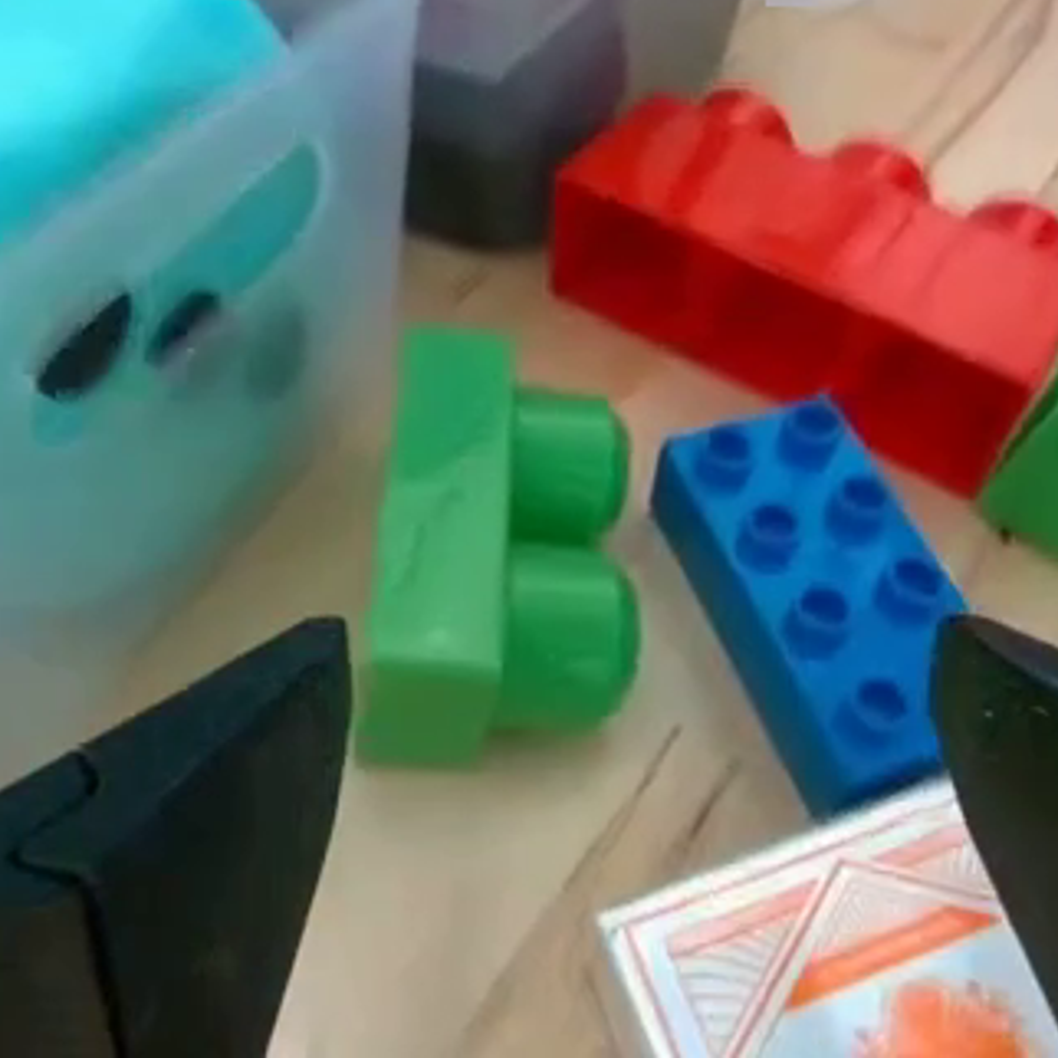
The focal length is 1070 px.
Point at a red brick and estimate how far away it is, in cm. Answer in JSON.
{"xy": [852, 238], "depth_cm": 19.6}
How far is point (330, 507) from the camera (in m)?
0.191
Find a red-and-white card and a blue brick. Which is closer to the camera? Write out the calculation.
Red-and-white card: pixel (869, 944), depth: about 13.0 cm
Blue brick: pixel (839, 599), depth: about 15.8 cm
Compare the depths: 13.0 < 15.8
Closer to the camera: red-and-white card
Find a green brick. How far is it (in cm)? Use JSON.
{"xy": [487, 547], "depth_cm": 14.9}
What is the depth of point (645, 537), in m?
0.190
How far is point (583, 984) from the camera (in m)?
0.144
